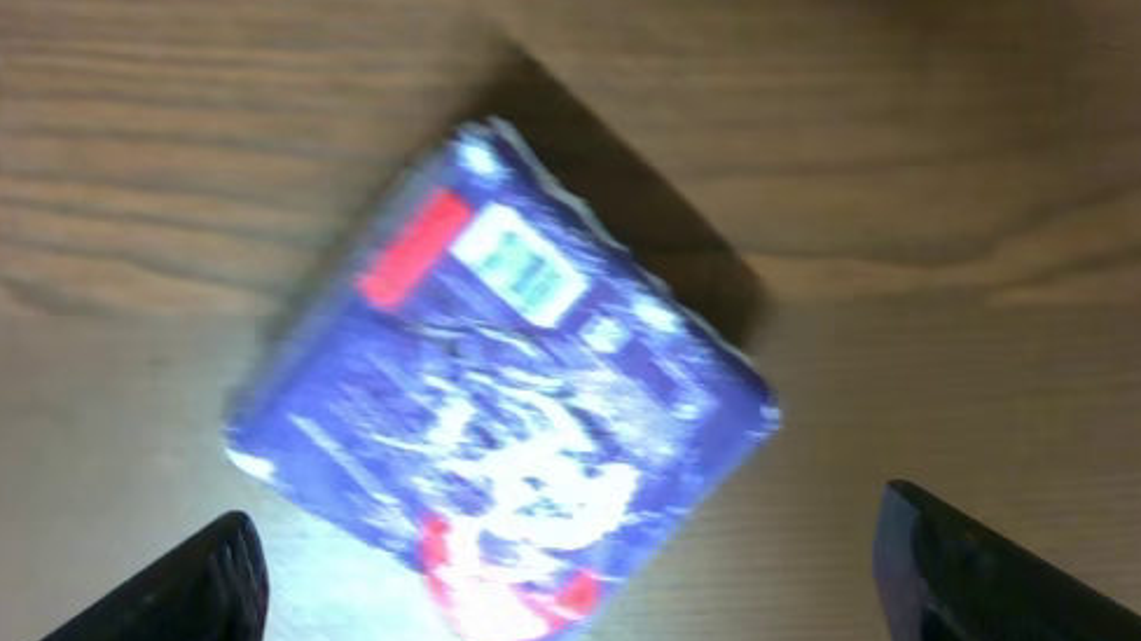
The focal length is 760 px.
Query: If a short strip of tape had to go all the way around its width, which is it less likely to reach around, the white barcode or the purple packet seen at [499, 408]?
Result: the purple packet
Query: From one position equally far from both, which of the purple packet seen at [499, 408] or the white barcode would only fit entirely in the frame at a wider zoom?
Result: the purple packet
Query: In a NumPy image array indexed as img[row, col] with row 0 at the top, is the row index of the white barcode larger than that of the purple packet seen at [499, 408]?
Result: no
